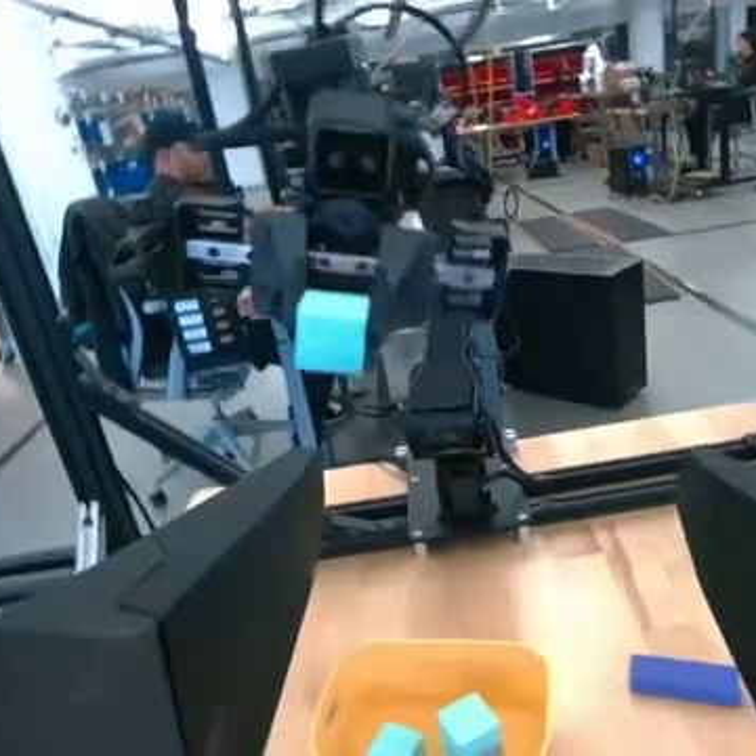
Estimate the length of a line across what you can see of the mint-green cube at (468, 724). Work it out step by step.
Actual span ≈ 3.6 cm
Opposite edges: (439, 724), (498, 724)
Span in pixels = 498 − 439 = 59 px
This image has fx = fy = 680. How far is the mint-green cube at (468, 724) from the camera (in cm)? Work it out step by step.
Depth = focal length × actual span / span in pixels = 680 × 3.6 / 59 = 41.5 cm
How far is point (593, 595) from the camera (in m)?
0.59
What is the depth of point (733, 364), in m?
2.89
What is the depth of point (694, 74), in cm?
534.0
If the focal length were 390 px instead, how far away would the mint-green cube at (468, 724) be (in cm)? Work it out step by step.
Depth = focal length × actual span / span in pixels = 390 × 3.6 / 59 = 23.8 cm
